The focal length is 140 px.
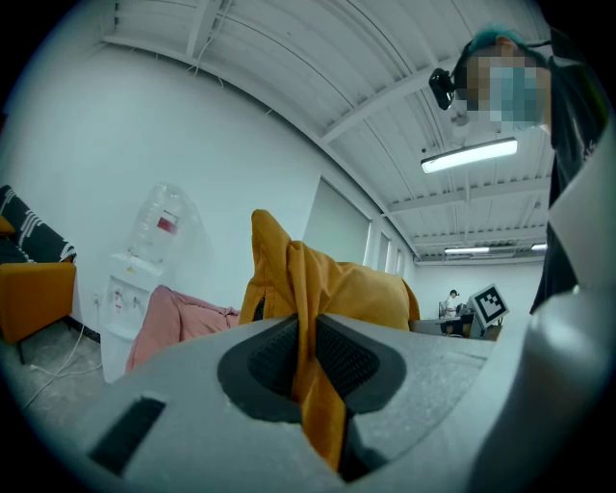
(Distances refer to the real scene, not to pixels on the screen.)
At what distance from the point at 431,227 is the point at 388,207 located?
1462mm

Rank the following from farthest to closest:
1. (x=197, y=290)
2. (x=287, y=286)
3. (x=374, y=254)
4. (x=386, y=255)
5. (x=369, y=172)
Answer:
(x=386, y=255), (x=374, y=254), (x=369, y=172), (x=197, y=290), (x=287, y=286)

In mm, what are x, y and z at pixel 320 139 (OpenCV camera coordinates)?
(148, -1321, 1599)

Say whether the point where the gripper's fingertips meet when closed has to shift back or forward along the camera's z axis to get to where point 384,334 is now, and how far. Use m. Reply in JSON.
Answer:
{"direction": "back", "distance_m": 0.037}

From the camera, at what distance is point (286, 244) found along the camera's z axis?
4.53 inches

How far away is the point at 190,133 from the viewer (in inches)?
34.65

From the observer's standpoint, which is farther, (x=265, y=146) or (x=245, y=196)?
(x=265, y=146)

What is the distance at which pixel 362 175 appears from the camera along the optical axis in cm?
215.1

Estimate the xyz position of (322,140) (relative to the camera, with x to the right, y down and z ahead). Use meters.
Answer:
(0.185, -1.314, 1.608)

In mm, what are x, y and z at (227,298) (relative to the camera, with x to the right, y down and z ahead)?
(-662, 447, 1066)

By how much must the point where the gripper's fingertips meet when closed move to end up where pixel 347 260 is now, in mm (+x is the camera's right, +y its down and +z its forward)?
(631, 216, 2176)

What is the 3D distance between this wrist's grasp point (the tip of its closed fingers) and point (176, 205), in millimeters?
1019

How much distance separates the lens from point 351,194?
2.296 m

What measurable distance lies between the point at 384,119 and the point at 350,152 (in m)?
0.683

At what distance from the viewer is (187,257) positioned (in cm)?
89.8

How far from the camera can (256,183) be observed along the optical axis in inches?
50.61

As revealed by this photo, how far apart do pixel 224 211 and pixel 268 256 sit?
122.2cm

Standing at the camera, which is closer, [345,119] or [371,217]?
[345,119]

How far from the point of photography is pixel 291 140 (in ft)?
5.142

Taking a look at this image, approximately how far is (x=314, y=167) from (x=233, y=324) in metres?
1.886

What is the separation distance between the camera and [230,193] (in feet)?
3.715

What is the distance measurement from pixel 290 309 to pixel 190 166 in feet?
4.672

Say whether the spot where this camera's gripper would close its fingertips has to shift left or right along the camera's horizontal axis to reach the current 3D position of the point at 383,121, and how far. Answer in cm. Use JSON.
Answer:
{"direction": "right", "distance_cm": 88.3}

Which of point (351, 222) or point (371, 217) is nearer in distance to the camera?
point (351, 222)

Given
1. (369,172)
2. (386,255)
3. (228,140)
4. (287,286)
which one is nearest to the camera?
(287,286)

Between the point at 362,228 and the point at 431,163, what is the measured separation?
160.0 centimetres

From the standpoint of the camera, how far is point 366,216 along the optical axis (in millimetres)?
2738
